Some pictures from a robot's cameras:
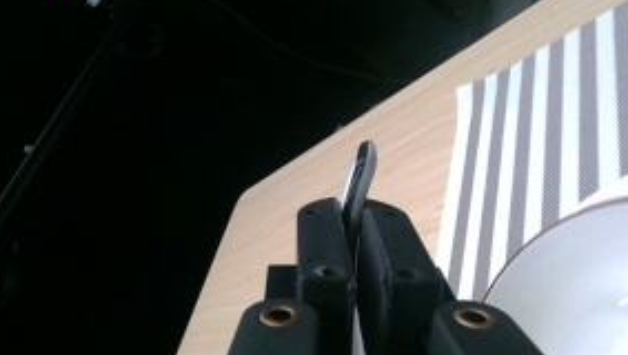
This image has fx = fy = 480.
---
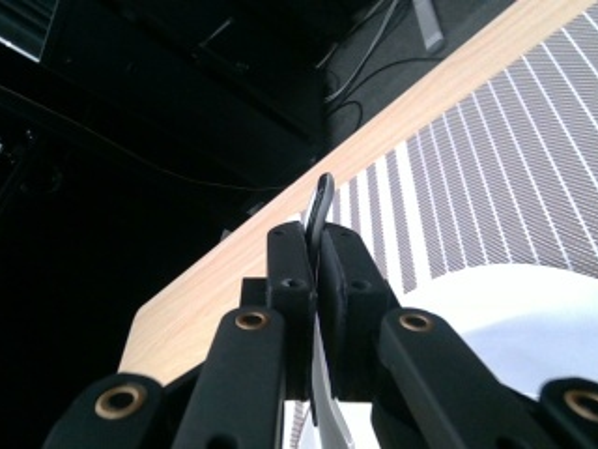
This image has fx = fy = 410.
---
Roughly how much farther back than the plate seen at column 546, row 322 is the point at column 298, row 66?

1.70 m.

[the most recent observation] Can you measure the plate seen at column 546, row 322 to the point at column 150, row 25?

1.55 m.

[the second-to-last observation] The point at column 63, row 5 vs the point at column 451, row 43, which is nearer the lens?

The point at column 63, row 5.

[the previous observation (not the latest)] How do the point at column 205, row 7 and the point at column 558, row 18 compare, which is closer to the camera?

The point at column 558, row 18.

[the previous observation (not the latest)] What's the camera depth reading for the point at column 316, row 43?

1.62 m.

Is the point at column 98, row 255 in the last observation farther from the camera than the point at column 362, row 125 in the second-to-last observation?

Yes.

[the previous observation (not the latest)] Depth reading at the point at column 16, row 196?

1.11 m.

